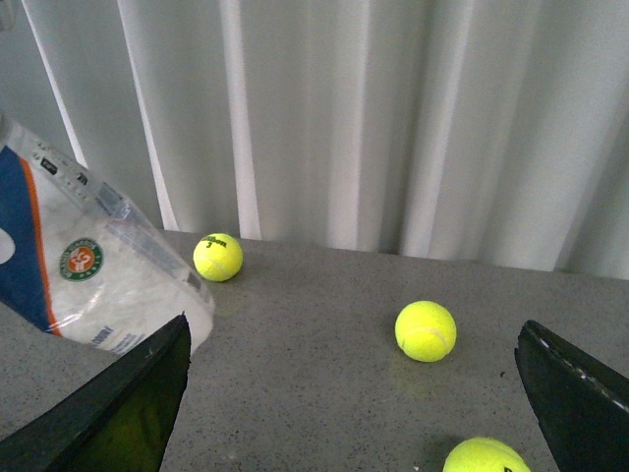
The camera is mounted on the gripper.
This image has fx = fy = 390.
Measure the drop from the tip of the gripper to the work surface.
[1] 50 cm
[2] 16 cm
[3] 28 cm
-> 3
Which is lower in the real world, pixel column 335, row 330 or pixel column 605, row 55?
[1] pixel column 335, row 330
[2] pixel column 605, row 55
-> 1
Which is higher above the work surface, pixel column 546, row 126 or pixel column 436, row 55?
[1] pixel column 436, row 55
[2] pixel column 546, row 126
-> 1
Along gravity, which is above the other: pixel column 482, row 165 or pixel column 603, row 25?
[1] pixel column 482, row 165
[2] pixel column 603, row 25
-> 2
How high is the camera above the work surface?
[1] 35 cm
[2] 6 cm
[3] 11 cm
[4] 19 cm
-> 1
